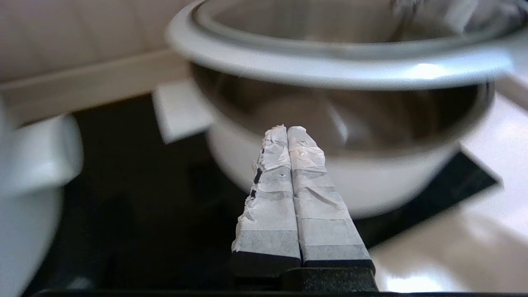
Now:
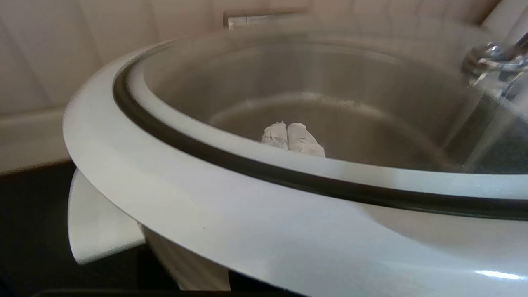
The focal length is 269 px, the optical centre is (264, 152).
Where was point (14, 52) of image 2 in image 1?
[76, 14]
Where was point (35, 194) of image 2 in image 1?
[105, 123]
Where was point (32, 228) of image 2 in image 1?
[111, 143]
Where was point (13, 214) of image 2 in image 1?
[94, 136]
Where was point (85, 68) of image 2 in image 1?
[126, 25]
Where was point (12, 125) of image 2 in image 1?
[75, 75]
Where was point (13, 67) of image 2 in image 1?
[75, 26]
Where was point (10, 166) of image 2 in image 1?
[79, 107]
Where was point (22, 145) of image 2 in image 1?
[85, 91]
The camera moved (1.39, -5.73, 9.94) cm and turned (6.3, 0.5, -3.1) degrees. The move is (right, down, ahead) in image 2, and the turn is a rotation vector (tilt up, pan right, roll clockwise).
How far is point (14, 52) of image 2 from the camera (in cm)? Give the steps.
In image 1: (76, 14)
Lens distortion: small
Without the rotation = (76, 14) rotated by (-6.3, -0.5, 3.1) degrees = (89, 39)
Disparity in x = 89 - 14 = 75 px
Pixels from centre = 89 - 264 = -175 px
Depth = (focal length * move right - pixels from centre * move ahead) / disparity = (269 * 1.39 - (-175) * 9.94) / 75 = (373.91 - (-1739.5)) / 75 = 2113.41 / 75 = 28.2 cm
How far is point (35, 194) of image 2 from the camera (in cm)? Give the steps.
In image 1: (105, 123)
Lens distortion: small
Without the rotation = (105, 123) rotated by (-6.3, -0.5, 3.1) degrees = (104, 144)
Disparity in x = 104 - 35 = 69 px
Pixels from centre = 104 - 264 = -160 px
Depth = (focal length * move right - pixels from centre * move ahead) / disparity = (269 * 1.39 - (-160) * 9.94) / 69 = (373.91 - (-1590.4)) / 69 = 1964.31 / 69 = 28.5 cm
